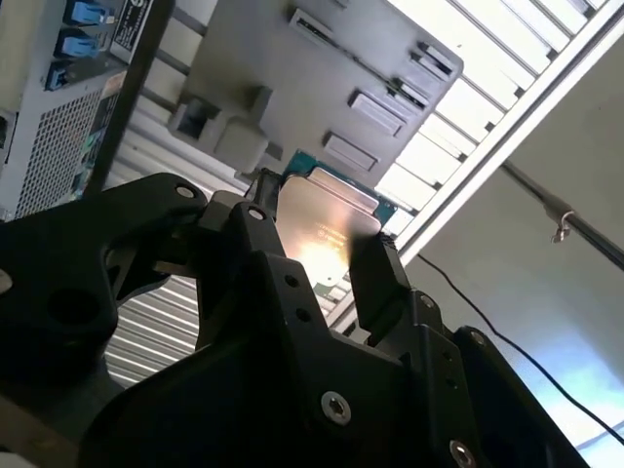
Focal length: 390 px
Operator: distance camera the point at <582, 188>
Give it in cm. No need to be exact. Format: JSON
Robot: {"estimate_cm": 138}
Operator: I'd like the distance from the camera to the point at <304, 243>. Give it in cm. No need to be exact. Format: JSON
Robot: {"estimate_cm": 15}
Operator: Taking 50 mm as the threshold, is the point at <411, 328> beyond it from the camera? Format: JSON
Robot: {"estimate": true}
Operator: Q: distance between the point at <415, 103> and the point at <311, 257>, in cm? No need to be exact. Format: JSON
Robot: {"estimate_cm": 28}
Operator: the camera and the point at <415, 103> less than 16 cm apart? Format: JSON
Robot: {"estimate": false}
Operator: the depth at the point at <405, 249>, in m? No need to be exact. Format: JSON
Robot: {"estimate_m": 0.47}
